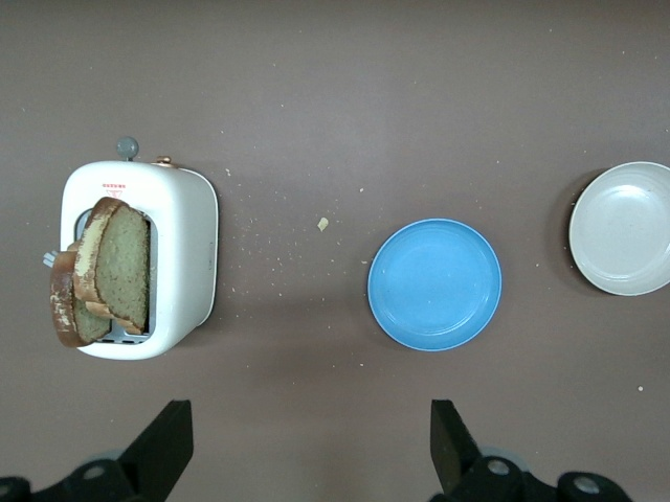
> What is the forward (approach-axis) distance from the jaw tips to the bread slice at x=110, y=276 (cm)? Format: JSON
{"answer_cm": 21.4}
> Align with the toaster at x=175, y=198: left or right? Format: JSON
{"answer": "left"}
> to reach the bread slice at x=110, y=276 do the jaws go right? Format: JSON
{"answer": false}
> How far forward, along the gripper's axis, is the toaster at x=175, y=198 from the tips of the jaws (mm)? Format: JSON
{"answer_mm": 291}
